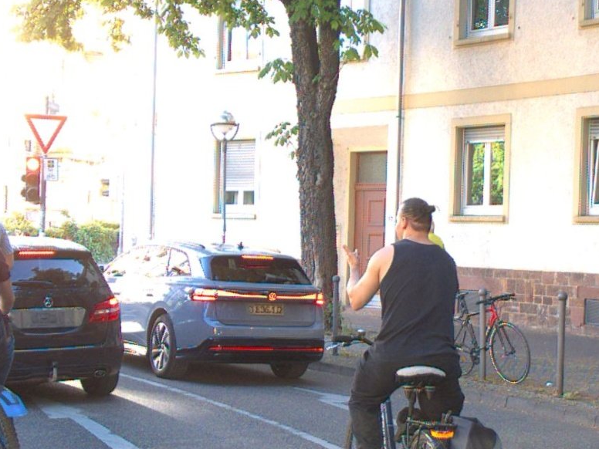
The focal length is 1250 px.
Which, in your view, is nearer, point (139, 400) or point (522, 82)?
point (139, 400)

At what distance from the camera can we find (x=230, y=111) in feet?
89.3

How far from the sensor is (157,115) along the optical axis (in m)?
28.6

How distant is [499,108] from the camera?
71.3ft

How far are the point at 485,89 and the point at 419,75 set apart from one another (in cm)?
174

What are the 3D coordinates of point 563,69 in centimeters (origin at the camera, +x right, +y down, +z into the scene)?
(439, -246, 2050)

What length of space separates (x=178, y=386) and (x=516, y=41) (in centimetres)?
1059

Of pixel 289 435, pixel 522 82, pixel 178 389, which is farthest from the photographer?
pixel 522 82

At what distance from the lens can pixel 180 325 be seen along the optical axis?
553 inches

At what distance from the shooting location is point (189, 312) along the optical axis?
549 inches

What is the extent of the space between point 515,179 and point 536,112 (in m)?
1.16

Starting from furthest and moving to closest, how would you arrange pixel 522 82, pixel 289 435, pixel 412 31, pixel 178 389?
pixel 412 31 → pixel 522 82 → pixel 178 389 → pixel 289 435

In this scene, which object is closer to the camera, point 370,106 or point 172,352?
point 172,352

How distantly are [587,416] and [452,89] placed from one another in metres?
11.8

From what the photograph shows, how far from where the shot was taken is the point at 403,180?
23.6m

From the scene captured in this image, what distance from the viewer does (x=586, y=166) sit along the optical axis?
66.0ft

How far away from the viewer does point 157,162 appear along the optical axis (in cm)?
2859

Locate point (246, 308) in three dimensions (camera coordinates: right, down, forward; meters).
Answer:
(-0.58, 0.90, 13.90)

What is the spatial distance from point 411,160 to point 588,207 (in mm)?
4361

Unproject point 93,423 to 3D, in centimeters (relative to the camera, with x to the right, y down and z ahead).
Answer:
(-173, 161, 1064)

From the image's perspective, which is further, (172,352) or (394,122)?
(394,122)

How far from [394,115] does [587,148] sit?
15.7 feet

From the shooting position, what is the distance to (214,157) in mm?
27513
